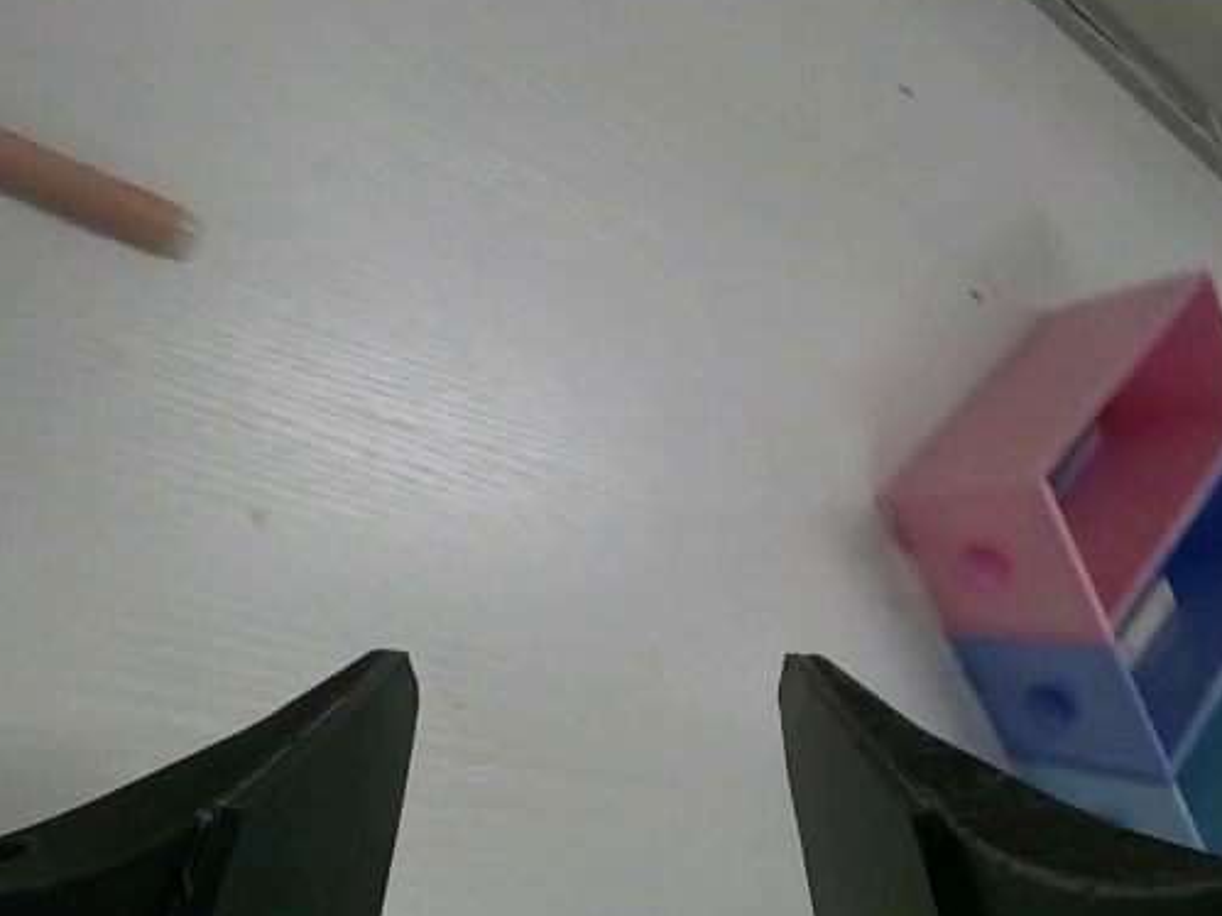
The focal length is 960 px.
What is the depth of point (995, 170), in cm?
44.3
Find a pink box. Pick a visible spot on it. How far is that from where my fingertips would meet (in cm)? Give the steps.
Where the fingertips would meet: pixel (593, 672), depth ≈ 14.9 cm
Pink box: pixel (1046, 503), depth ≈ 33.4 cm
Forward = object depth - fingertip depth = 33.4 - 14.9 = 18.5 cm
Right of the fingertips ≈ 15.1 cm
Down from the fingertips ≈ -3.9 cm
Straight-line distance = √(forward² + right² + down²) = √(18.5² + 15.1² + (-3.9)²) = 24.2 cm
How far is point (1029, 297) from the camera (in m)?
0.457
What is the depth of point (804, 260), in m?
0.372
